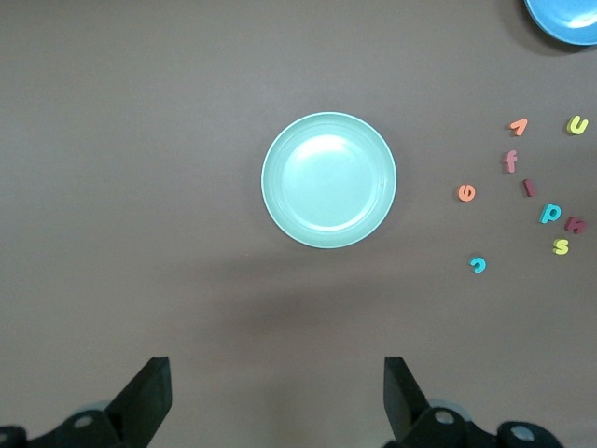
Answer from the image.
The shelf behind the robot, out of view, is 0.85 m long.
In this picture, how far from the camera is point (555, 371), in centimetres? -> ~60.9 centimetres
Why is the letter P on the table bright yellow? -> The letter P is actually blue, not yellow.
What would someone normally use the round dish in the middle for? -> Serving or eating food
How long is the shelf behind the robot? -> 0.85 m
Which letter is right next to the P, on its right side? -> A dark pink K
